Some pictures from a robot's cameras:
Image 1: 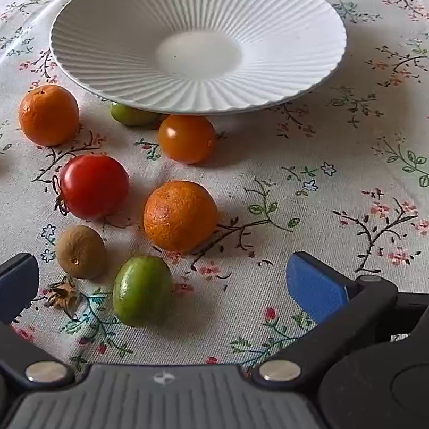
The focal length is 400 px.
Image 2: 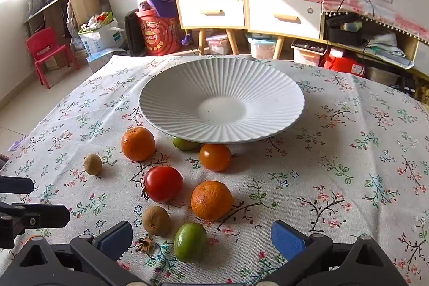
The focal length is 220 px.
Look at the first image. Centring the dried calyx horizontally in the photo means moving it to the right.
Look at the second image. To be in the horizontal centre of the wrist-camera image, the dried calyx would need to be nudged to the right.
